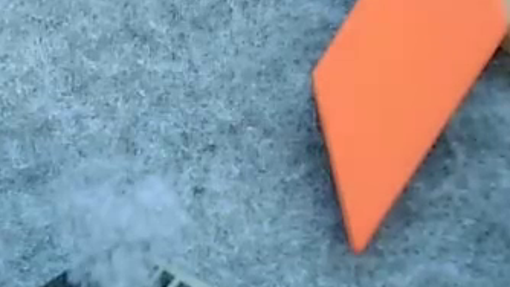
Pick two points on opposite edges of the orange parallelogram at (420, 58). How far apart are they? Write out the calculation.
Actual size ≈ 2.3 cm
Edges: (349, 13), (469, 89)
Size in the image = √((469 − 349)² + (89 − 13)²) = 142 px
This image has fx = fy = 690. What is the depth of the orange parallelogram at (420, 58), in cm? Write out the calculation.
Depth = focal length × actual size ÷ size in the image = 690 × 2.3 ÷ 142 = 11.2 cm
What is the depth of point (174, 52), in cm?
13.4
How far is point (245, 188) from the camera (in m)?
0.129
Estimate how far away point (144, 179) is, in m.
0.131
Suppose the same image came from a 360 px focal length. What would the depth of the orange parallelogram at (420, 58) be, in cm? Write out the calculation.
Depth = focal length × actual size ÷ size in the image = 360 × 2.3 ÷ 142 = 5.8 cm
